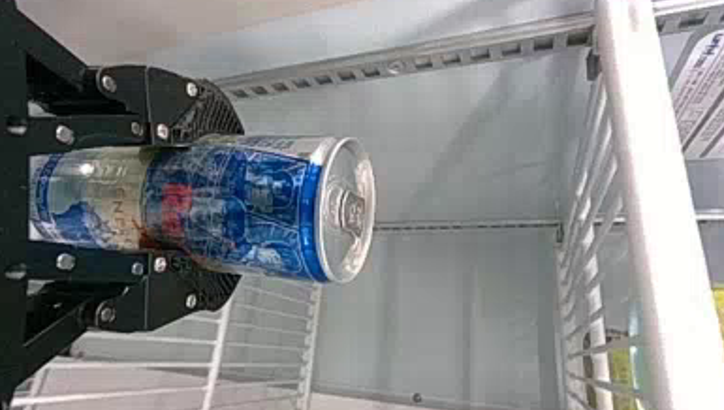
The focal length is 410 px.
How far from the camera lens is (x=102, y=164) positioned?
5.80 inches

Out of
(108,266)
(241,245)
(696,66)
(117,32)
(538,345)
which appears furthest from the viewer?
(538,345)

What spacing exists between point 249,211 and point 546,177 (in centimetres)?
26.5

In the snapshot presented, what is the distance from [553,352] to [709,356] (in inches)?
14.47

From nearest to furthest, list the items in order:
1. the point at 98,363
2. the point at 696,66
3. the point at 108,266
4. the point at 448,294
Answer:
the point at 108,266 < the point at 696,66 < the point at 448,294 < the point at 98,363

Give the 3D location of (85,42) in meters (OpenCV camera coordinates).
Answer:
(-0.149, -0.088, 0.220)

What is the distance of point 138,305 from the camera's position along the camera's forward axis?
0.408 ft

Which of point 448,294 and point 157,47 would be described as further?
point 448,294

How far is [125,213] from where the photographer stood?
144mm

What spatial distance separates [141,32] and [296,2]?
8.8 cm

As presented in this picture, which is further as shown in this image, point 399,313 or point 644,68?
point 399,313

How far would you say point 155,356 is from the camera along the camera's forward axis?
0.593 metres

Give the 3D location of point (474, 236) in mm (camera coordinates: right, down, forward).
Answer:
(133, 37, 481)

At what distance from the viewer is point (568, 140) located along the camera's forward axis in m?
0.264

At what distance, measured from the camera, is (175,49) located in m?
0.217

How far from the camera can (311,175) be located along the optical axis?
12.4 centimetres

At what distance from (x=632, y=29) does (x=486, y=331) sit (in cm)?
38.2

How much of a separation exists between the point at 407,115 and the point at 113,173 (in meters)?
0.166

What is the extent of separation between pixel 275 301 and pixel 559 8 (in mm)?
456

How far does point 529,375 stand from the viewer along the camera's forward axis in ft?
1.373

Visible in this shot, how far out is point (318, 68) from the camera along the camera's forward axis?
0.714 ft

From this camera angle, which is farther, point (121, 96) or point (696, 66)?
point (696, 66)

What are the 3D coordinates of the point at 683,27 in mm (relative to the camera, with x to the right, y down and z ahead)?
(136, -75, 166)
